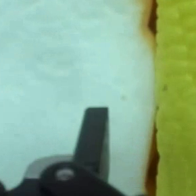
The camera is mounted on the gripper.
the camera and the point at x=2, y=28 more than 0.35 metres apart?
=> No
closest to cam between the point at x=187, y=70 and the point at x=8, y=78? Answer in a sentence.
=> I'd say the point at x=187, y=70.
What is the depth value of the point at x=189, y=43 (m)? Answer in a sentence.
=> The point at x=189, y=43 sits about 0.140 metres away.
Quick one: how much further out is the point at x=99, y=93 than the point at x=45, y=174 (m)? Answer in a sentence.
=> My estimate is 0.045 metres.
